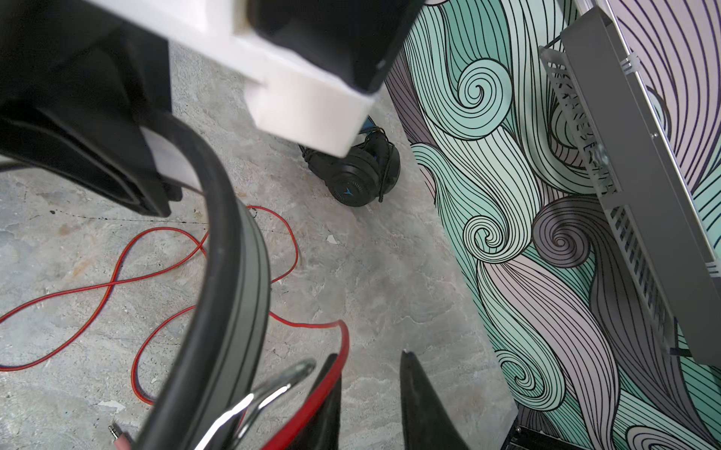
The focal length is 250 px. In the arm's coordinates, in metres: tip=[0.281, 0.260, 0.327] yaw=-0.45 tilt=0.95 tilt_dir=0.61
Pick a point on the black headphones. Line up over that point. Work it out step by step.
Black headphones: pixel (359, 177)
Where the gripper would land: (234, 326)
Offset right in the picture ≈ 0.141 m
Offset up in the picture ≈ 0.214 m
Picture right, in the arm's axes = (cos(yaw), sin(yaw)) = (cos(-0.45), sin(-0.45)) = (0.900, -0.435)
Picture up, in the arm's axes = (-sin(yaw), cos(yaw)) = (0.435, 0.900)
Move = offset right × picture right + offset up × picture up = 0.141 × (0.900, -0.435) + 0.214 × (0.435, 0.900) = (0.220, 0.131) m
New position = tip + move = (0.281, 0.260) + (0.220, 0.131) = (0.501, 0.391) m
Length of the move = √(0.220² + 0.131²) = 0.256 m
Lined up to begin with (within 0.02 m)? 0.256 ≥ 0.02, so no
